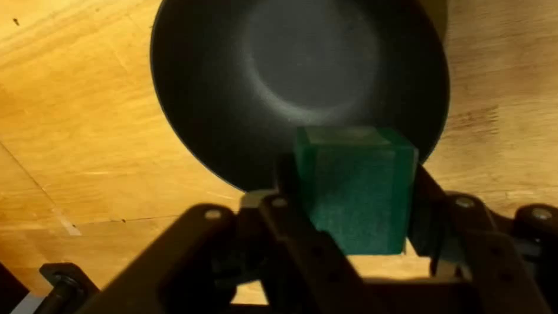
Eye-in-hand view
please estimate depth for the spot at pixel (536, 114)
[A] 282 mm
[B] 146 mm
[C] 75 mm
A
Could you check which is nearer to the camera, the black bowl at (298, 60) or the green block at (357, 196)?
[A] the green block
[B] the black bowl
A
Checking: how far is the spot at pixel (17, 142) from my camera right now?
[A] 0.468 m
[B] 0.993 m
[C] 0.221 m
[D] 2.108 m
A
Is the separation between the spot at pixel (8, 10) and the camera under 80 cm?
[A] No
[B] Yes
B
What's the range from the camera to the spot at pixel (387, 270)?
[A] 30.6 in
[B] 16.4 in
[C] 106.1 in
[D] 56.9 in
B
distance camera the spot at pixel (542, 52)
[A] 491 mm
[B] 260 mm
B
